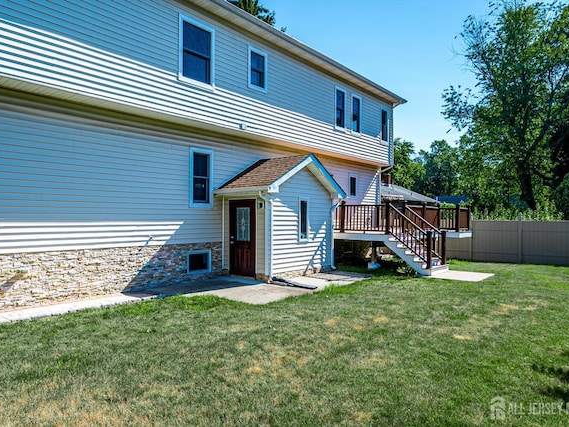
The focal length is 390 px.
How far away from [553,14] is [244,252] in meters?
28.4

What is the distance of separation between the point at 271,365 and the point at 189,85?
7268mm

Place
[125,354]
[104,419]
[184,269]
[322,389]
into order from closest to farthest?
[104,419]
[322,389]
[125,354]
[184,269]

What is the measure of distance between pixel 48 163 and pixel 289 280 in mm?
6159

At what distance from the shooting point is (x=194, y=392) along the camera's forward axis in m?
3.88

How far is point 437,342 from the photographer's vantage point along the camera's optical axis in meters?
5.46

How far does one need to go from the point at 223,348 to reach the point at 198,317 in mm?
1686

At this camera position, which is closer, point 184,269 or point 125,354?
point 125,354

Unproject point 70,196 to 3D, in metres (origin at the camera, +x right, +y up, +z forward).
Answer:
(-4.46, 0.35, 8.02)

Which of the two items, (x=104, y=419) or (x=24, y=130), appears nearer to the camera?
(x=104, y=419)

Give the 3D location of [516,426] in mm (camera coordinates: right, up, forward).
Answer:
(1950, -1791, 3326)

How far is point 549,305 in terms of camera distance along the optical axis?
7.90 meters

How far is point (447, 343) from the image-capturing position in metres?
5.43

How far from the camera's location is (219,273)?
36.4 feet

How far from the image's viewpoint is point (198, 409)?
354 centimetres

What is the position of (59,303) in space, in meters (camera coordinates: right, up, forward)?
(-4.52, -1.80, 7.73)

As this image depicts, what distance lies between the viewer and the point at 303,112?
12986 millimetres

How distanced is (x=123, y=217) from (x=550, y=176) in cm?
2917

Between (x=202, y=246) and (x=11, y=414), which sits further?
(x=202, y=246)

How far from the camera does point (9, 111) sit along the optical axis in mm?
7207

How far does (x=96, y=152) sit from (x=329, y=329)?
20.4 ft

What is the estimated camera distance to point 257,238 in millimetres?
10525

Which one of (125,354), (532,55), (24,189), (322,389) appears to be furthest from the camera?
(532,55)
